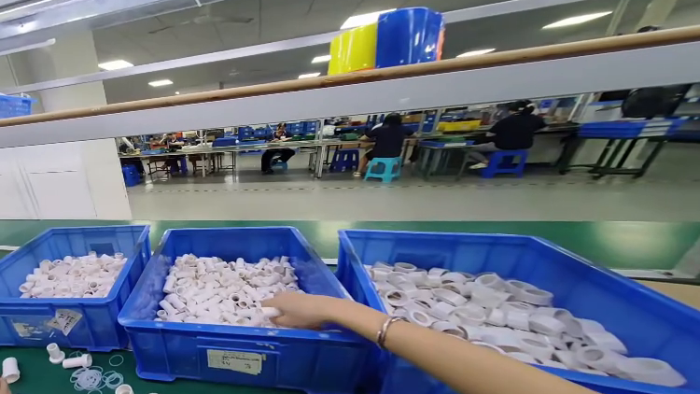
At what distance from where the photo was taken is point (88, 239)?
70.2 cm

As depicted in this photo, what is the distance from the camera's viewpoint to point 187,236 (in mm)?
773

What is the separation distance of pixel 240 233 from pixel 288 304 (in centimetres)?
41.8

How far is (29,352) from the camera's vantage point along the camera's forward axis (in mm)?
336

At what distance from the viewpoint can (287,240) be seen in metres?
0.863

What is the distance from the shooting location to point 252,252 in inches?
33.96

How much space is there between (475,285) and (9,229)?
80.06 inches

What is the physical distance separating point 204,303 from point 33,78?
2534mm

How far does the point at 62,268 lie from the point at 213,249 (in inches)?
18.37

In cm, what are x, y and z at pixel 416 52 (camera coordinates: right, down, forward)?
(6.0, -21.6, 45.7)

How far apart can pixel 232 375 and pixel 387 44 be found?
2.045 ft

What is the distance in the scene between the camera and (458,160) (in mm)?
6594

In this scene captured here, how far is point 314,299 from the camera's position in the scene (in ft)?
1.404

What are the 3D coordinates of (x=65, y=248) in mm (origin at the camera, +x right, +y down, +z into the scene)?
(-812, 214, 664)

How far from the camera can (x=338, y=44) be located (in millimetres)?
434

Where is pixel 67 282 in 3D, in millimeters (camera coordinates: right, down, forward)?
(-654, 300, 531)

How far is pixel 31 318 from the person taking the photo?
331 mm
